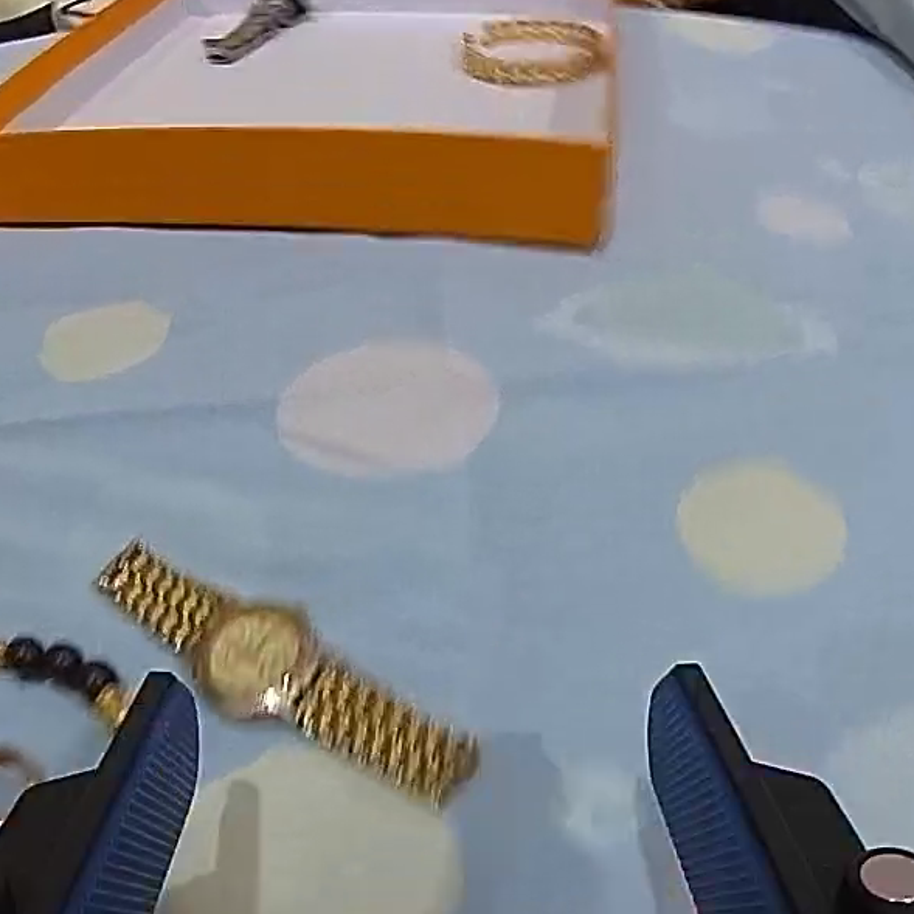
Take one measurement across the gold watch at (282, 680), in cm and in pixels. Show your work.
Physical size ≈ 1.9 cm
Edge pixels: (267, 719), (309, 617)
Size in pixels = √((309 − 267)² + (719 − 617)²) = 110 px
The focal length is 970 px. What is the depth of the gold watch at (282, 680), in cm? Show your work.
Distance from the camera = focal length × physical size ÷ size in pixels = 970 × 1.9 ÷ 110 = 16.8 cm
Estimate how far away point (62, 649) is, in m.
0.164
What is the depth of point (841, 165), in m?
0.291
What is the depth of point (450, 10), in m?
0.400
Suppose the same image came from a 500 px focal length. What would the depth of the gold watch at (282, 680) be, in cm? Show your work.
Distance from the camera = focal length × physical size ÷ size in pixels = 500 × 1.9 ÷ 110 = 8.6 cm
